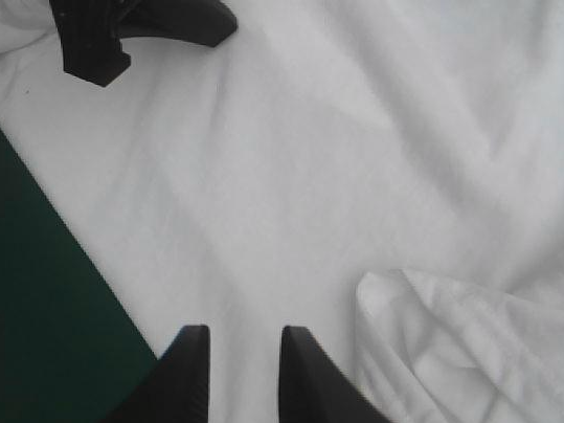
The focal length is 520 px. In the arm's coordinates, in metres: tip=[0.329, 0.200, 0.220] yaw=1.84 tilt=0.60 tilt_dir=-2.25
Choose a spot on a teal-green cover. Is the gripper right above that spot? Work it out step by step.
Teal-green cover: pixel (0, 315)
Where the gripper would land: (344, 325)
Offset right in the image ≈ -0.225 m
Offset up in the image ≈ -0.005 m
Image right, in the arm's axes = (cos(yaw), sin(yaw)) = (cos(1.84), sin(1.84)) = (-0.266, 0.964)
Image up, in the arm's axes = (-sin(yaw), cos(yaw)) = (-0.964, -0.266)
Move = offset right * image right + offset up * image up = -0.225 * (-0.266, 0.964) + (-0.005) * (-0.964, -0.266) = (0.065, -0.216) m
Goal = tip + move = (0.329, 0.200) + (0.065, -0.216) = (0.394, -0.016) m
Distance to move = sqrt(0.065^2 + (-0.216)^2) = 0.226 m
Lined up (within 0.02 m)? 0.226 >= 0.02, so no
